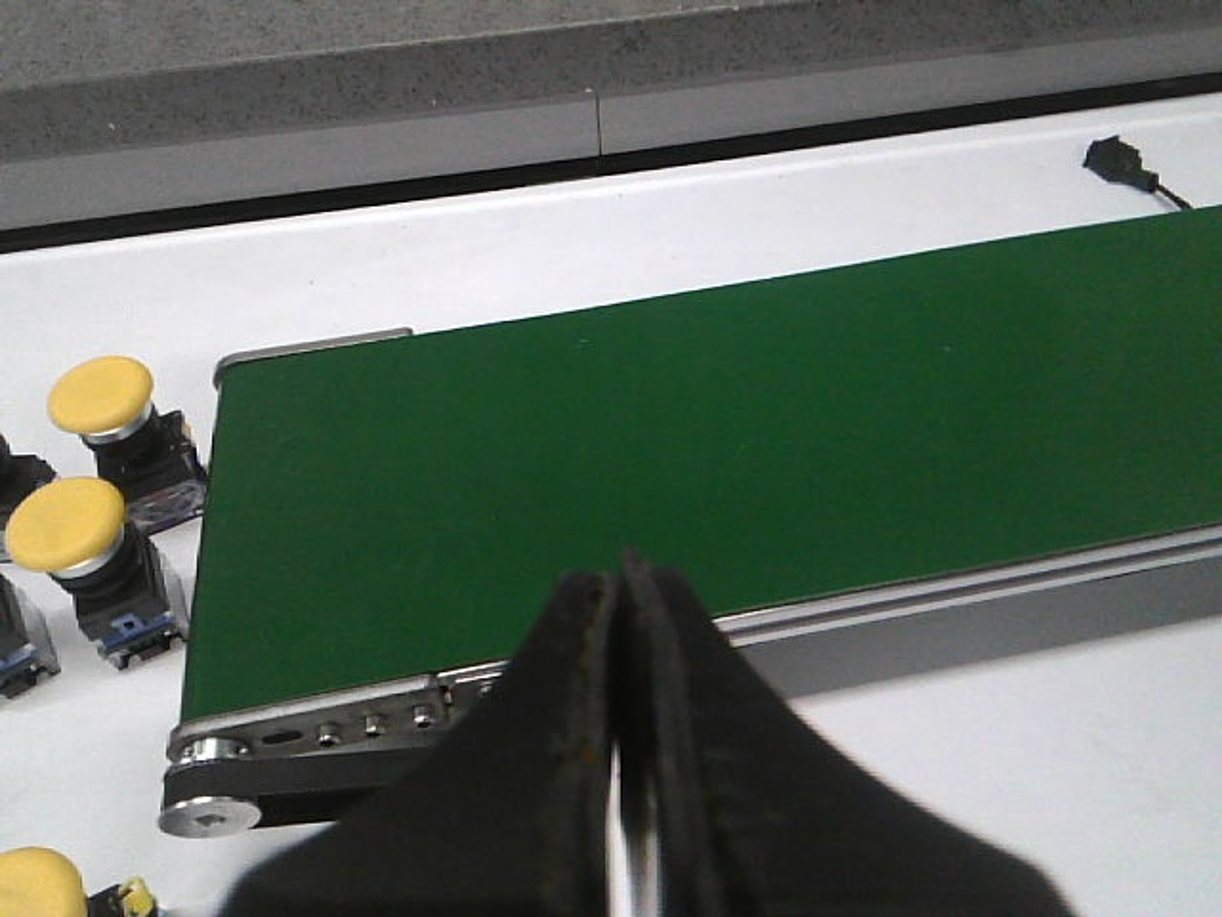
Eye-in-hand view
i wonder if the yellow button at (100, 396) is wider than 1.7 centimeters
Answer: yes
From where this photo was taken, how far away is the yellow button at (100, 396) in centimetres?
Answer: 36.0 centimeters
